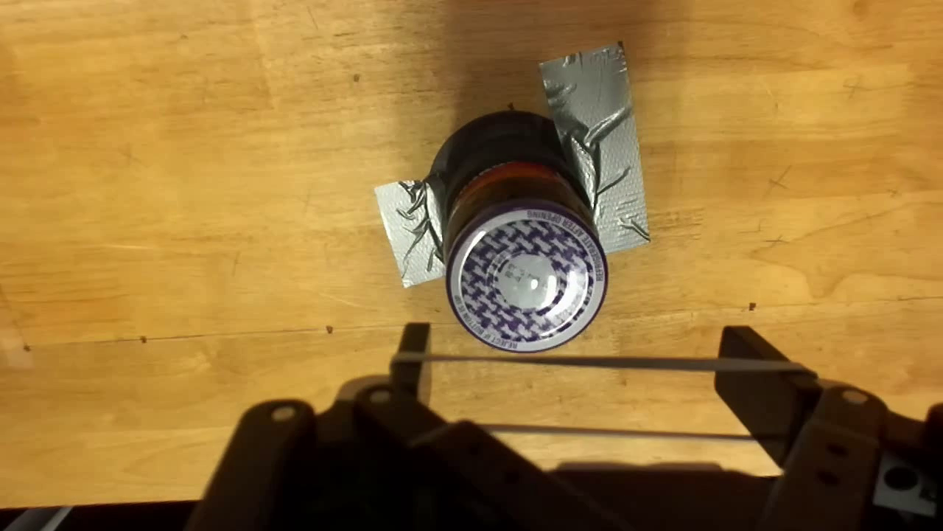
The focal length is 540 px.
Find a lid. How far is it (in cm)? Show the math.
Position in the image: (525, 257)
Edge pixels: (447, 276), (606, 276)
Apparent size = 606 - 447 = 159 px
Real size ≈ 6.4 cm
Depth = focal length × real size / apparent size = 540 × 6.4 / 159 = 21.7 cm
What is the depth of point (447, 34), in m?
0.313
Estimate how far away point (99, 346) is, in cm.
40.0
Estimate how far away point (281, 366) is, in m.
0.398
